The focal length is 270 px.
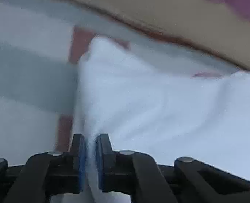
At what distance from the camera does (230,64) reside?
16.91 inches

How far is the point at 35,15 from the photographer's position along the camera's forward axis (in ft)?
0.947

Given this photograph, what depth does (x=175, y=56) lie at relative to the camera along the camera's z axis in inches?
14.45

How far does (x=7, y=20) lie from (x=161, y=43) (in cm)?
20.7

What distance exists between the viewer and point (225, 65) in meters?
0.419

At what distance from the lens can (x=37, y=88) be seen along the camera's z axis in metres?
0.230

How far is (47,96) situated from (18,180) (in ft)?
0.522

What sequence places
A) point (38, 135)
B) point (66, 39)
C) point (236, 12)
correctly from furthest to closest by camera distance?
point (236, 12), point (66, 39), point (38, 135)

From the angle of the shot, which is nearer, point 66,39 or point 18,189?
point 18,189

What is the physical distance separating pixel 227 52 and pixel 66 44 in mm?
264

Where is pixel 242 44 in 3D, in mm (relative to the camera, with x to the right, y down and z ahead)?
(191, -87, 403)

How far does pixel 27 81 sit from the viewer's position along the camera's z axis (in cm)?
22.9

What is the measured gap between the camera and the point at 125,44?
33.0 cm

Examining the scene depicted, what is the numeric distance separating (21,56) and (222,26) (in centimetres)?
28.8

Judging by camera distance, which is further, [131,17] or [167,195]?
[131,17]

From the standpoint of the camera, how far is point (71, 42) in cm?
28.7

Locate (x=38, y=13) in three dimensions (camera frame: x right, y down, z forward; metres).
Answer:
(-0.100, -0.102, 0.293)
